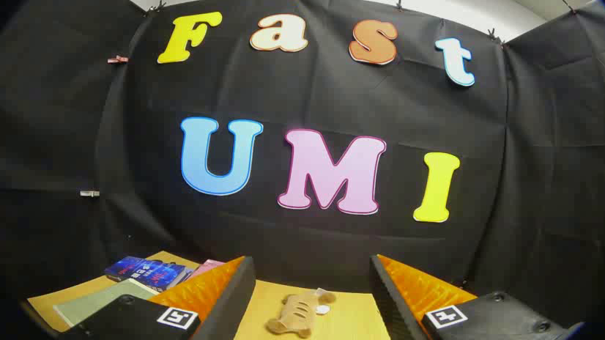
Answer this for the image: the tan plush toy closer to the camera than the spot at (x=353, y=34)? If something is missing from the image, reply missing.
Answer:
yep
